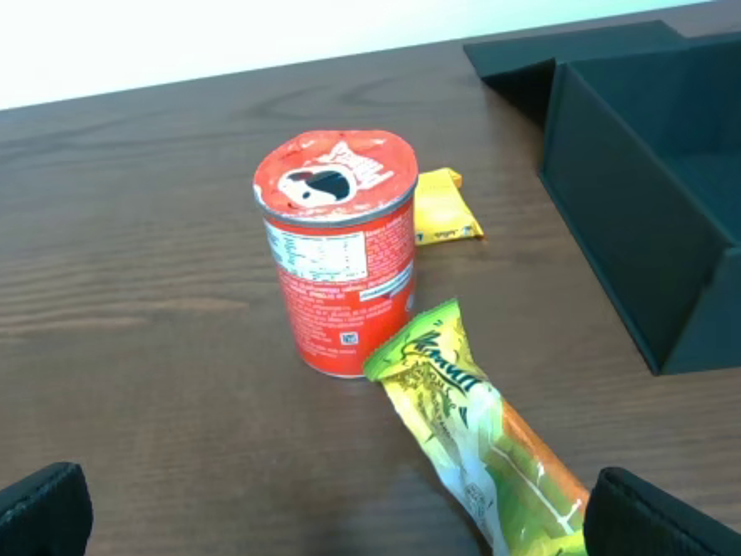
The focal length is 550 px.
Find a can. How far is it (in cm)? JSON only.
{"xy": [335, 178], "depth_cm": 22.3}
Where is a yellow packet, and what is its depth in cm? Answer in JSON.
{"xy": [447, 223], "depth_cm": 33.5}
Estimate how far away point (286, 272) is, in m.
0.236
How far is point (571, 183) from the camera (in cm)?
33.3
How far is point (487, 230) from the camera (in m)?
0.349
